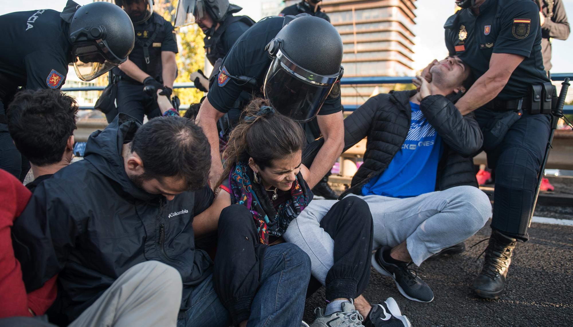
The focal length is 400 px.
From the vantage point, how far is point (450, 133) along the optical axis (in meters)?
2.38

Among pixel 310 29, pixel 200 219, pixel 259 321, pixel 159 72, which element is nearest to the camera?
pixel 259 321

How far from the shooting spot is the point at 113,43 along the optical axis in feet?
8.00

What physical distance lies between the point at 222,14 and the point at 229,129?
119cm

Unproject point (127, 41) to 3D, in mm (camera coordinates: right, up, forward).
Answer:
(-997, 765, 2527)

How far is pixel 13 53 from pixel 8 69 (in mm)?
132

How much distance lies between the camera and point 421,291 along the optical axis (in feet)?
6.91

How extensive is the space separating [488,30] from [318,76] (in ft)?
4.27

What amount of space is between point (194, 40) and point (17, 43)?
1134 centimetres

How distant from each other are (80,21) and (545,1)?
3.04 metres

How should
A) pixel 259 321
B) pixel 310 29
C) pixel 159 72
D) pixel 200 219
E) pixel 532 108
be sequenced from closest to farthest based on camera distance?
pixel 259 321 < pixel 200 219 < pixel 310 29 < pixel 532 108 < pixel 159 72

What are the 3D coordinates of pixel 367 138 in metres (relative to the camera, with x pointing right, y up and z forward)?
(0.54, 0.16, 2.67)

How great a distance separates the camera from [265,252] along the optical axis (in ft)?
5.46

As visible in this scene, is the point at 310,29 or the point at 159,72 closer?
the point at 310,29

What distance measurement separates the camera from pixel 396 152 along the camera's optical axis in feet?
8.25

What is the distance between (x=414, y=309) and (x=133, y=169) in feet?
4.94

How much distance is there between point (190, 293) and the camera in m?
1.55

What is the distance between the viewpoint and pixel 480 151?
2.61m

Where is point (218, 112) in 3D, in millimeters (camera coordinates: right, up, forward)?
(-400, 300, 2377)

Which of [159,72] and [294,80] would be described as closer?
[294,80]

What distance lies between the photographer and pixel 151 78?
339 centimetres

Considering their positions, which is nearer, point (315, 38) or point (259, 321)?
point (259, 321)

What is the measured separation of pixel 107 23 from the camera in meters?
2.41
